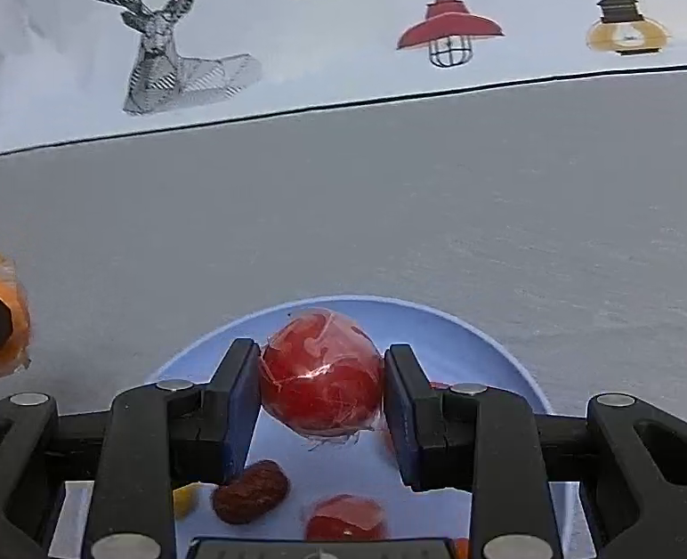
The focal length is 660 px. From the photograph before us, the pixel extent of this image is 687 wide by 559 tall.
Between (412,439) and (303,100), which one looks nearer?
(412,439)

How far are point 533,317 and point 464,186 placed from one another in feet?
0.341

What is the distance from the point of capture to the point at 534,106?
0.421 m

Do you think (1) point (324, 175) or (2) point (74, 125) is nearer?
(1) point (324, 175)

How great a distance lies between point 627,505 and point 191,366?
0.863 feet

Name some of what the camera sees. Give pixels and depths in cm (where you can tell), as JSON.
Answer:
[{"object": "red fruit", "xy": [323, 378], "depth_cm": 13.5}, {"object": "date", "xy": [252, 492]}, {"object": "plate", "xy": [197, 359]}]

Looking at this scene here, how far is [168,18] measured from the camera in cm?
54.9

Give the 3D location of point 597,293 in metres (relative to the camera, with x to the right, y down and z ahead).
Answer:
(0.125, 0.009, 0.314)

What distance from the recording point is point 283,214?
0.407 m

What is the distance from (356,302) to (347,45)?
0.273 m

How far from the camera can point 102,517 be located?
6.6 centimetres

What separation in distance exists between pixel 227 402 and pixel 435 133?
1.132 feet

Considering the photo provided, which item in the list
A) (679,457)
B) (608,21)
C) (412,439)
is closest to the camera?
(679,457)

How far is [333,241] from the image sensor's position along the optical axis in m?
0.381

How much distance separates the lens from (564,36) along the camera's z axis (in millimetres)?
456

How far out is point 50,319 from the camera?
0.387m

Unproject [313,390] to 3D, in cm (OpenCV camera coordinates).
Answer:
(-0.6, 2.2, 13.4)

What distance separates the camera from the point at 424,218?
37.7 centimetres
